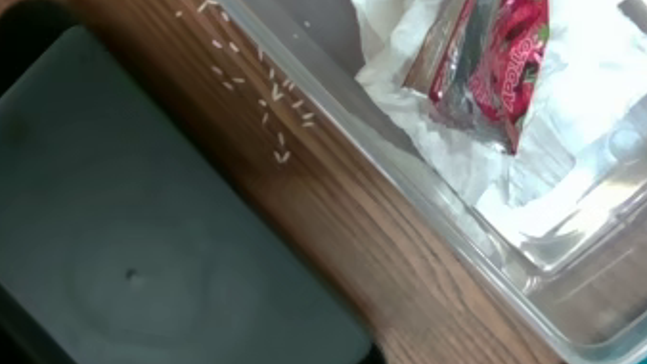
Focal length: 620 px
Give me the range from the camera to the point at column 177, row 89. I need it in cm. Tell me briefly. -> In camera coordinates, the point at column 177, row 89 has a depth of 35.1 centimeters.
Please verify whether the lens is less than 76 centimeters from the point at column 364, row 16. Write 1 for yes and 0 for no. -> 1
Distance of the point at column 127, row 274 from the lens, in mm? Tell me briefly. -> In camera coordinates, the point at column 127, row 274 has a depth of 368 millimeters.
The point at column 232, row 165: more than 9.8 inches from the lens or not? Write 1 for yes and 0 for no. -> 1
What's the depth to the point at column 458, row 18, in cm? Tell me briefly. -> The distance from the camera to the point at column 458, row 18 is 26.3 centimeters.
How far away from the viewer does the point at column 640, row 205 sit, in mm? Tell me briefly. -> The point at column 640, row 205 is at a depth of 323 millimeters.
